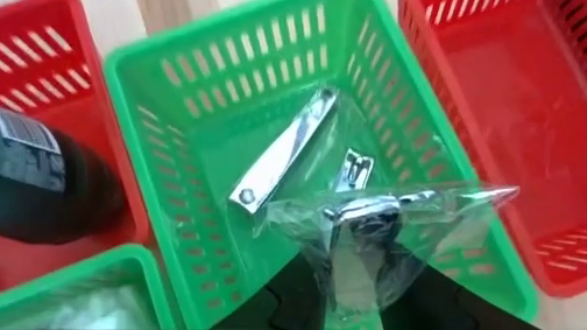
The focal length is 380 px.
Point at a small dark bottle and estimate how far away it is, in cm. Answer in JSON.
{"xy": [32, 188], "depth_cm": 12.2}
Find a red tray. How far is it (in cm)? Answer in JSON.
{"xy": [552, 55], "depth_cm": 20.6}
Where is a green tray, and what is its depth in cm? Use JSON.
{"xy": [213, 83], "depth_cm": 17.6}
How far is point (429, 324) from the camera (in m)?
0.07
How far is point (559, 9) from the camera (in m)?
0.20
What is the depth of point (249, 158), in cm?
19.4
